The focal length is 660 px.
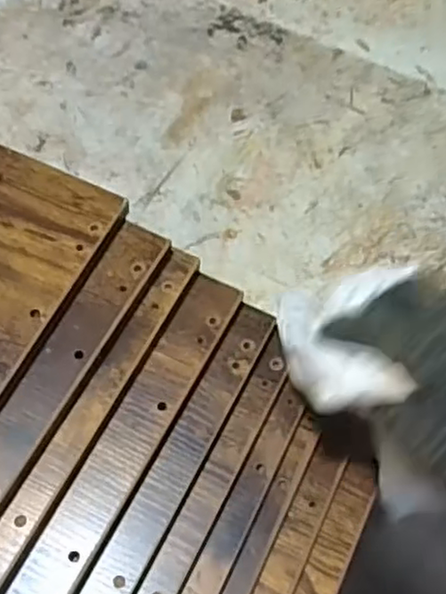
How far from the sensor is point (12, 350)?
0.334 m

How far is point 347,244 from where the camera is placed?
1.805ft

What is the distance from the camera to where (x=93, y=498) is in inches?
13.21

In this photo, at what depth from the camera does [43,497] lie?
32.2cm

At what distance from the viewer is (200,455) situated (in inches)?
14.44

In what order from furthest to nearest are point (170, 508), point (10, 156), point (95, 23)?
point (95, 23) → point (10, 156) → point (170, 508)

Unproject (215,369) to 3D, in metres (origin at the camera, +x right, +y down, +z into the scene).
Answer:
(-0.005, 0.044, 0.396)

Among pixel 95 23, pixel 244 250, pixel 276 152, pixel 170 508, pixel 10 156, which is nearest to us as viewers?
pixel 170 508

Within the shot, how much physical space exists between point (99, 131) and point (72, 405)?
1.031 ft

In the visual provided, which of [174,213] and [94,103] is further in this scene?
[94,103]

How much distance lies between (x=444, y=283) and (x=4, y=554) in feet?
1.289

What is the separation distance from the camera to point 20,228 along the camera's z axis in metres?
0.376

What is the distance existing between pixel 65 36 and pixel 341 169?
28.4cm

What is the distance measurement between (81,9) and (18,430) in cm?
48.2

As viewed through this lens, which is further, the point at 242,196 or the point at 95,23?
the point at 95,23

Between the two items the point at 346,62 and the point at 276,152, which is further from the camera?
the point at 346,62

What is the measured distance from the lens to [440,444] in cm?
32.3

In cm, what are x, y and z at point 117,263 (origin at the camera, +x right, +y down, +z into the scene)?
(-6.2, -1.8, 38.4)

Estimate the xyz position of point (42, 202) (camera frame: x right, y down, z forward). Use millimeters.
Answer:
(-105, -53, 387)

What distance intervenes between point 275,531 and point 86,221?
0.706 feet

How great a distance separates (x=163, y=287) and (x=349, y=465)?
0.170 meters

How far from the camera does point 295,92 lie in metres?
0.634

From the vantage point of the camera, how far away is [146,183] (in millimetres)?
562
